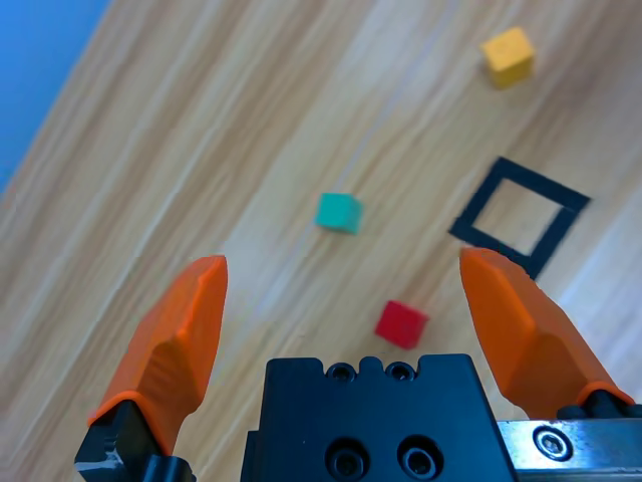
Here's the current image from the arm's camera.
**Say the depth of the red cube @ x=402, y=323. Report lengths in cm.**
That's 40.7 cm.

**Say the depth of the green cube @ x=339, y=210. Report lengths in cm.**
That's 46.4 cm.

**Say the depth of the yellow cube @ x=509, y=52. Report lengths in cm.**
That's 41.4 cm.

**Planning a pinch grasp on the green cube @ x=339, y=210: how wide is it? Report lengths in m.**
That'd be about 0.053 m.

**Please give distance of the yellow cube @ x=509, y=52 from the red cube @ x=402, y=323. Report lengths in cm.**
I'd say 30.7 cm.

